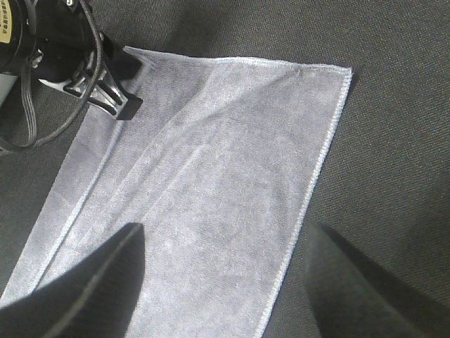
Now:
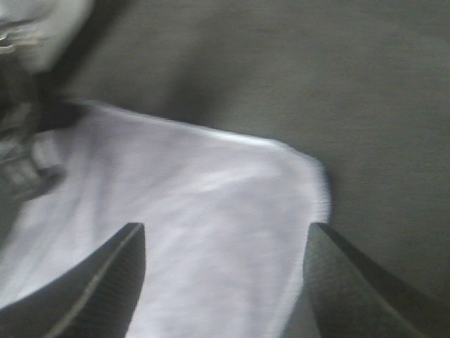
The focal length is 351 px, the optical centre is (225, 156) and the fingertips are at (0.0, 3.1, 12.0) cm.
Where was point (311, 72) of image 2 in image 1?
out of view
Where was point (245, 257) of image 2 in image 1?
[265, 161]
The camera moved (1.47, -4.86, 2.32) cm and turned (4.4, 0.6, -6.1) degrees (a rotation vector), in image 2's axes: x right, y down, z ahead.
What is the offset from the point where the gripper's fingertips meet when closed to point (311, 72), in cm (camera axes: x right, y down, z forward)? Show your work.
In image 1: out of view, so can't triangulate
Depth ≈ 31.0 cm
Right of the camera = (x − centre x) × depth / focal length = (311 − 225) × 31.0 / 351 = 7.6 cm
Down from the camera = (y − centre y) × depth / focal length = (72 − 156) × 31.0 / 351 = -7.4 cm
Offset = (right, down, depth) − fingertips = (7.6, -7.4, 31.0) − (0.0, 3.1, 12.0) = (7.6, -10.5, 19.0) cm
Would the fingertips close on that exact spot? no
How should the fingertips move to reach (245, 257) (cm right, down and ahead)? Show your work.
In image 1: (265, 161)
Lens distortion: small
Corrected for the turn = (265, 161) rotated by (-4.4, -0.6, 6.1) degrees = (259, 192)
Disparity in y = 192 − 257 = -65 px
Pixels from centre = 192 − 156 = 36 px
Depth = (focal length × move down − pixels from centre × move ahead) / disparity = (351 × (-4.86) − 36 × 2.32) / (-65) = (-1705.86 − 83.52) / (-65) = -1789.38 / (-65) = 27.5 cm
Right of the camera = (x − centre x) × depth / focal length = (245 − 225) × 27.5 / 351 = 1.6 cm
Down from the camera = (y − centre y) × depth / focal length = (257 − 156) × 27.5 / 351 = 7.9 cm
Offset = (right, down, depth) − fingertips = (1.6, 7.9, 27.5) − (0.0, 3.1, 12.0) = (1.6, 4.8, 15.5) cm
Would the fingertips close on that exact spot? no
